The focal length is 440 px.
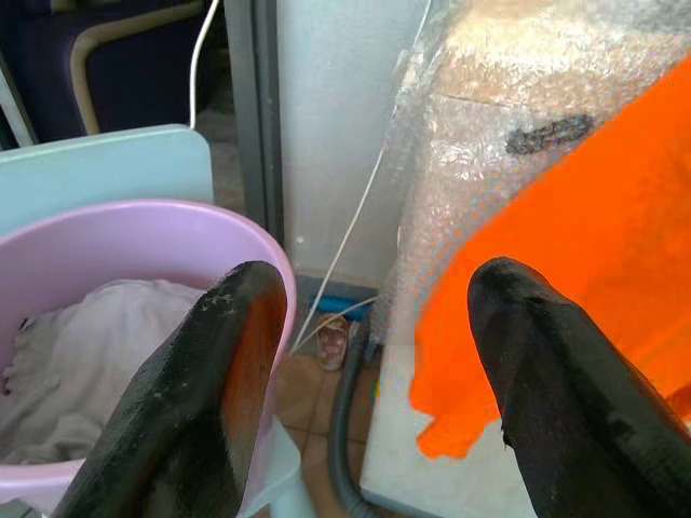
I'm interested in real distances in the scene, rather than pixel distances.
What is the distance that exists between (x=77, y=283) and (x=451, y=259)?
1.397ft

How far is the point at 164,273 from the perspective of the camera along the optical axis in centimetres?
55.2

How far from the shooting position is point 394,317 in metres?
0.465

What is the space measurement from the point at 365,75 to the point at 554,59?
63.1 cm

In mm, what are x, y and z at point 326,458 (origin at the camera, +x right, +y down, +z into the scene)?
(-44, 412, 903)

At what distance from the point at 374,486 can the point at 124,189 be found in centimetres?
63.7

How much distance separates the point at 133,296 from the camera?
46.7 centimetres

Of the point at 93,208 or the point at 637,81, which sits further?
the point at 93,208

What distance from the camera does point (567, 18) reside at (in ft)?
0.912

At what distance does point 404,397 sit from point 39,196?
1.615 ft

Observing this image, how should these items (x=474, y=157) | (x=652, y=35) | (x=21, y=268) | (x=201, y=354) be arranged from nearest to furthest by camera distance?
(x=201, y=354) < (x=652, y=35) < (x=474, y=157) < (x=21, y=268)

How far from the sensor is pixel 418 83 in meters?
0.341

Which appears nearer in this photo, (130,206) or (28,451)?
(28,451)

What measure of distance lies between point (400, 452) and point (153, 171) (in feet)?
1.734

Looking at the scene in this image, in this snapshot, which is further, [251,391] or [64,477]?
[64,477]

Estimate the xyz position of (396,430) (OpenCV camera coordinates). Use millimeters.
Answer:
(69, 241, 616)

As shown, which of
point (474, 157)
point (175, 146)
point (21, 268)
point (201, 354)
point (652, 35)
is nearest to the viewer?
point (201, 354)

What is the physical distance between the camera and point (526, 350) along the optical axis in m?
0.074

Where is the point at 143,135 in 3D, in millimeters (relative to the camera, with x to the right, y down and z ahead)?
(-251, -151, 536)

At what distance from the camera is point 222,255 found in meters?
0.527

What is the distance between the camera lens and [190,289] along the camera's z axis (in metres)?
0.505

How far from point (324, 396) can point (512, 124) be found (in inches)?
31.69

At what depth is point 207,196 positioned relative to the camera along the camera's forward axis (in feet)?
1.990
